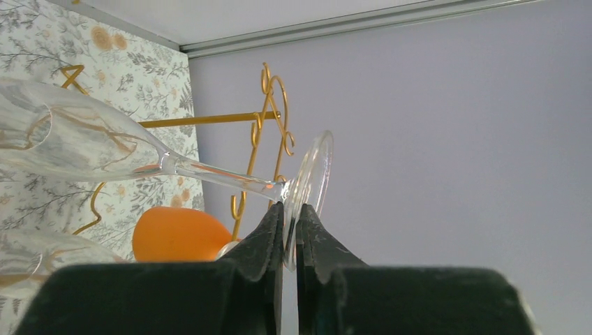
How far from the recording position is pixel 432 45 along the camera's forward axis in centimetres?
63.2

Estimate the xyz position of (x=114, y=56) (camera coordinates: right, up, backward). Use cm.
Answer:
(-33.2, 20.7, -54.0)

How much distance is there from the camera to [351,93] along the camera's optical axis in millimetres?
690

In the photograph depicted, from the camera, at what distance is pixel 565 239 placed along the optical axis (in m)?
0.610

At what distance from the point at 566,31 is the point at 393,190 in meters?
0.444

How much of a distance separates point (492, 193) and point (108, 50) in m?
0.804

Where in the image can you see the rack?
(267, 115)

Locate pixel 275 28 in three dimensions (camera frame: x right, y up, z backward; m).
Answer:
(-0.051, 0.328, -0.691)

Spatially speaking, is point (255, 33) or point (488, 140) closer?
point (488, 140)

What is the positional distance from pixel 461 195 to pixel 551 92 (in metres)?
0.262

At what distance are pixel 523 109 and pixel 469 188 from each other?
0.189 metres

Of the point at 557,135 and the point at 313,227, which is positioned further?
the point at 557,135

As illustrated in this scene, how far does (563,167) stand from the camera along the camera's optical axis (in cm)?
59.5

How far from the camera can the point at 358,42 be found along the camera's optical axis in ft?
2.199

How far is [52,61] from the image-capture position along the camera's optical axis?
1.430 ft

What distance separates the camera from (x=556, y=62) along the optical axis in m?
0.577

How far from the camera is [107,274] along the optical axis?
0.032 m

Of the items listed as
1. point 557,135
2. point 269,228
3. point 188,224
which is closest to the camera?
point 269,228
